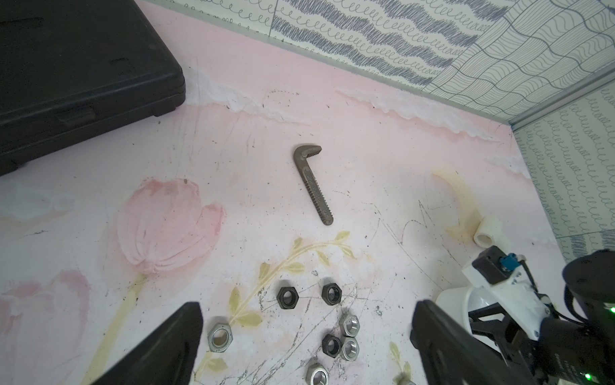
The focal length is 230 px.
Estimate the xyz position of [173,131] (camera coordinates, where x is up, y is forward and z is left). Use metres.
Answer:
(0.086, 0.337, 0.200)

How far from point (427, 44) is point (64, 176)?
0.691 metres

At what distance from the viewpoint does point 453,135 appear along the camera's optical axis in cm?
60.1

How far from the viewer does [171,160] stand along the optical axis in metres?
0.323

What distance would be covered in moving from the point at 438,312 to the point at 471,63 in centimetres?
69.0

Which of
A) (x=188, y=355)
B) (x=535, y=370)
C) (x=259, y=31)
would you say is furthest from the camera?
(x=259, y=31)

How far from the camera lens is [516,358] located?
0.269 meters

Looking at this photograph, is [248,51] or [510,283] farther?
[248,51]

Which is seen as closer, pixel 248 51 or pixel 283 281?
pixel 283 281

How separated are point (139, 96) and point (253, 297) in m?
0.281

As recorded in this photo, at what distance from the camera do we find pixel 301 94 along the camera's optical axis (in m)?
0.454

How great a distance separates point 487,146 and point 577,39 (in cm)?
27.0

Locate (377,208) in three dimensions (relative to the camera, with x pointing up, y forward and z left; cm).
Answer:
(-2.8, 42.4, -13.1)

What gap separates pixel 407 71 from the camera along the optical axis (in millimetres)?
574

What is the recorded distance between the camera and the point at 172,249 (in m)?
0.288

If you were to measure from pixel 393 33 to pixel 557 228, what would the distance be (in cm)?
70.0

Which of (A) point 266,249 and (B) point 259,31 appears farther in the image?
(B) point 259,31

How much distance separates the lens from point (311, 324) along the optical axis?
31.7 centimetres

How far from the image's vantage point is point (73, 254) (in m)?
0.254

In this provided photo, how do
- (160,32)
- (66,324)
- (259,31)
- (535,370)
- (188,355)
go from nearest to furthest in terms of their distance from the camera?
(188,355)
(66,324)
(535,370)
(160,32)
(259,31)

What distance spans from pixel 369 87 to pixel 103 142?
0.517 meters

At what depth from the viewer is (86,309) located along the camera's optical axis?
0.798ft

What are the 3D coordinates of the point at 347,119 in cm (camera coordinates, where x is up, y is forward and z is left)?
(14.6, 47.7, -8.5)
